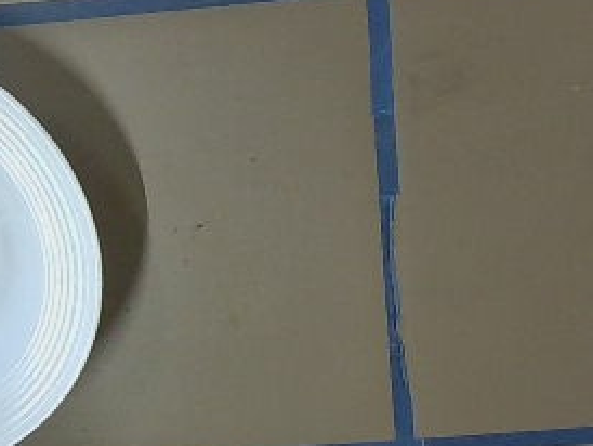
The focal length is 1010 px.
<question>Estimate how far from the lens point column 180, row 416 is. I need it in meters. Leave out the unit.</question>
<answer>0.52</answer>
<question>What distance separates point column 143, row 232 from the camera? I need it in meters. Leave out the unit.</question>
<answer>0.49</answer>
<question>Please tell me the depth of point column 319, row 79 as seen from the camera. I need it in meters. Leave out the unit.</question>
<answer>0.46</answer>
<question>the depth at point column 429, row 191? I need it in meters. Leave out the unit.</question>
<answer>0.48</answer>
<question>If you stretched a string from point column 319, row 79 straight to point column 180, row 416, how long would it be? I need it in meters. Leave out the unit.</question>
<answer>0.19</answer>
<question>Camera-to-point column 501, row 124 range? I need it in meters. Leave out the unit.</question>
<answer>0.47</answer>
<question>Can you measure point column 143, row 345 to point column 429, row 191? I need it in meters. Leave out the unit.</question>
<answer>0.16</answer>
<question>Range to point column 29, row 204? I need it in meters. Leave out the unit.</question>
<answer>0.46</answer>
